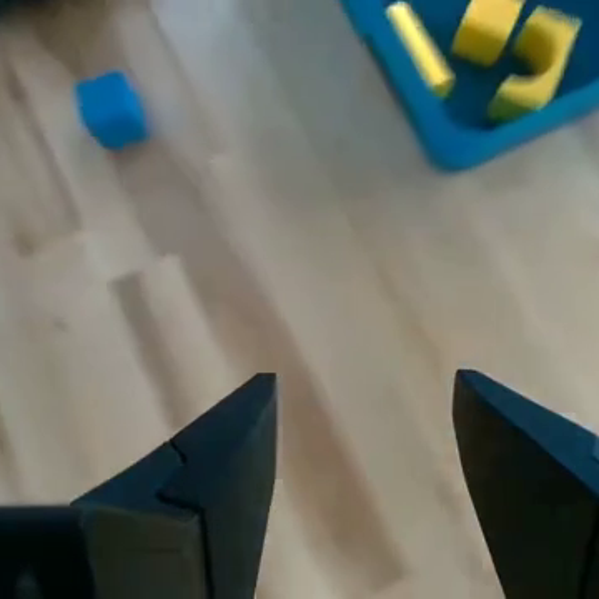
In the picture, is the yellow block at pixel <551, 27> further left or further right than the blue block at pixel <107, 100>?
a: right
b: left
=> a
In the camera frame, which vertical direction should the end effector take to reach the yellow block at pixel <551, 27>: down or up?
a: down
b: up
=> b
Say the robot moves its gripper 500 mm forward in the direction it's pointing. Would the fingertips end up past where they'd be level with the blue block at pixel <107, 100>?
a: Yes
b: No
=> a
